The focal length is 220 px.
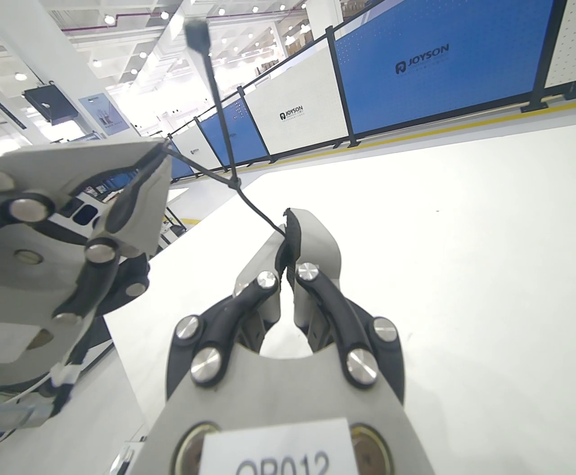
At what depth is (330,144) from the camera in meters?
2.52

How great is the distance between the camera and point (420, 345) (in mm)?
162

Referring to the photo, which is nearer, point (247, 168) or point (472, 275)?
point (472, 275)

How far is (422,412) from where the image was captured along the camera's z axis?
0.13 metres

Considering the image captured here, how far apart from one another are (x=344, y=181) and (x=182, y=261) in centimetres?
38.8

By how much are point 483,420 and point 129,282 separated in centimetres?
21.7

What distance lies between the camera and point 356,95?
6.705 ft

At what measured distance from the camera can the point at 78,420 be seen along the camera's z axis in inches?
38.77

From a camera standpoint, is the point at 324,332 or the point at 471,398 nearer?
the point at 324,332

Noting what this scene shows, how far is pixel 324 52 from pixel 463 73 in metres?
1.18

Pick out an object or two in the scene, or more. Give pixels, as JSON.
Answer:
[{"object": "thin black zip tie", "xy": [233, 184]}]

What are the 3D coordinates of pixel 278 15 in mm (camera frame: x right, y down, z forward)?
(-380, -5672, 5445)

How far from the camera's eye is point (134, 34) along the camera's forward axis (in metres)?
4.87

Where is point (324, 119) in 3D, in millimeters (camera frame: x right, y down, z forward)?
(379, -1242, 2361)

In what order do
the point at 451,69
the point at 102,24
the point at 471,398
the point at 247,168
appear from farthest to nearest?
1. the point at 102,24
2. the point at 247,168
3. the point at 451,69
4. the point at 471,398

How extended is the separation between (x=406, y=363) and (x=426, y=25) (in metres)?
2.28

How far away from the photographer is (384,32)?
1652 mm

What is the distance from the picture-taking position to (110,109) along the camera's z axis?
12.632 ft
